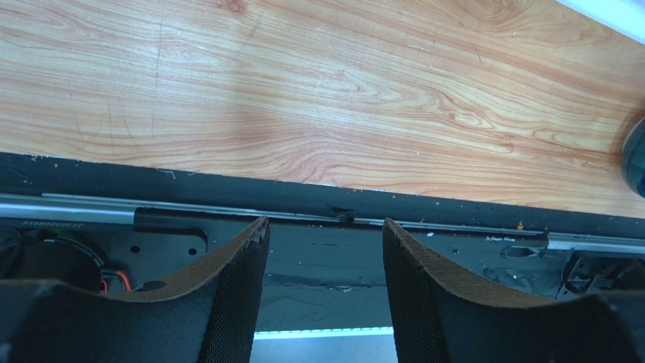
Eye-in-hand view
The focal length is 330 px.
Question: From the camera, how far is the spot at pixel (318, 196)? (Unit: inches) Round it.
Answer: Approx. 11 inches

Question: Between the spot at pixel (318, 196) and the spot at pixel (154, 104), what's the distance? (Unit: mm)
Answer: Approx. 143 millimetres

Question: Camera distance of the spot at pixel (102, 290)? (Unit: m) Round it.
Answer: Approx. 0.24 metres

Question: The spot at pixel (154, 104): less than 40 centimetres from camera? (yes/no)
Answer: Yes

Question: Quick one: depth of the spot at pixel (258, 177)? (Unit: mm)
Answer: Approx. 252 millimetres

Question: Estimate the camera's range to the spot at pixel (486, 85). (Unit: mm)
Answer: Approx. 269 millimetres

